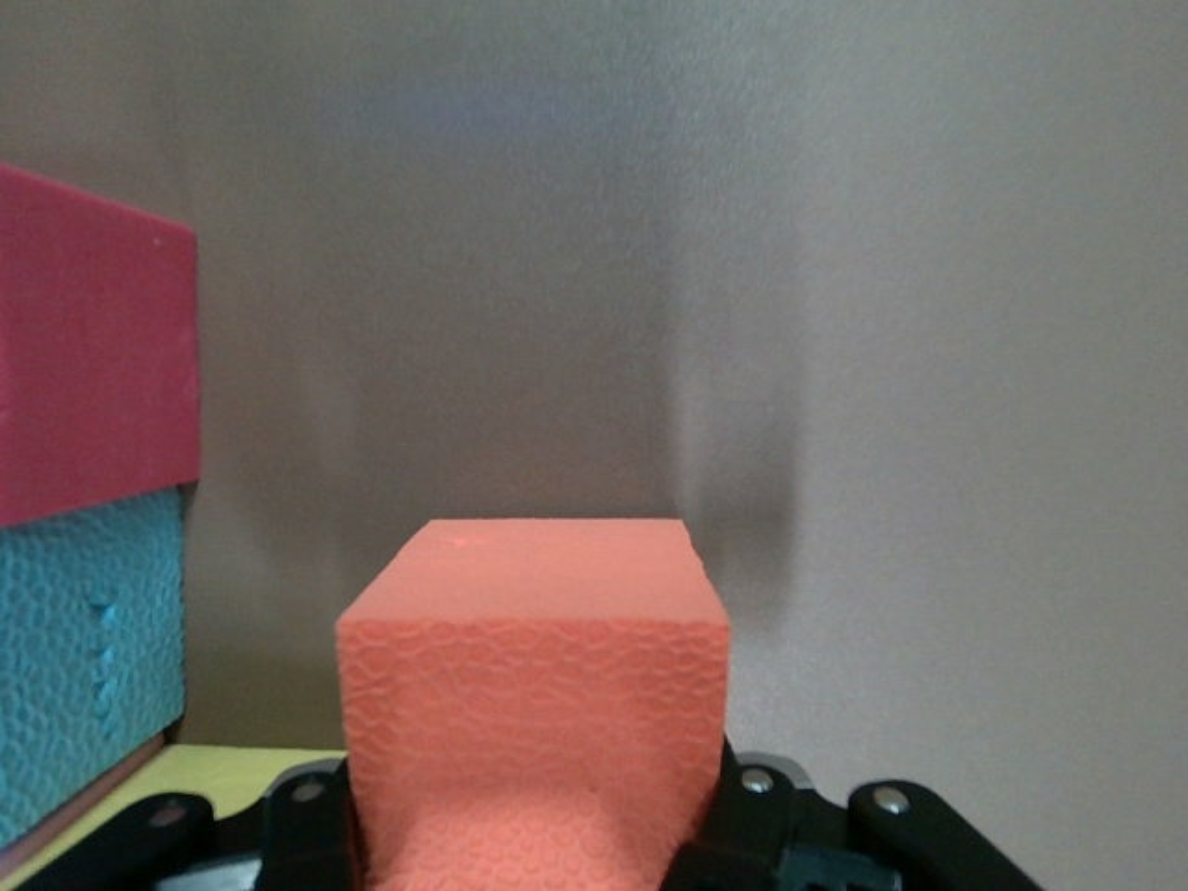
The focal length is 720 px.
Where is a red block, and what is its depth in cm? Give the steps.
Location: (97, 273)
Edges: (99, 197), (99, 502)
Apparent size = 502 - 197 = 305 px
Real size: about 5.9 cm
Depth = focal length * real size / apparent size = 720 * 5.9 / 305 = 13.9 cm
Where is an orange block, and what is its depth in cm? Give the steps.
Location: (533, 663)
Edges: (344, 705), (723, 705)
Apparent size = 723 - 344 = 379 px
Real size: about 5.6 cm
Depth = focal length * real size / apparent size = 720 * 5.6 / 379 = 10.6 cm
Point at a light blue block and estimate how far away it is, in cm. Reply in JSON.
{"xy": [93, 682], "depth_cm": 14.6}
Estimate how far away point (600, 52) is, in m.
0.163
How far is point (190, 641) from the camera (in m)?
0.177
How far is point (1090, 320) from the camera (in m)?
0.165
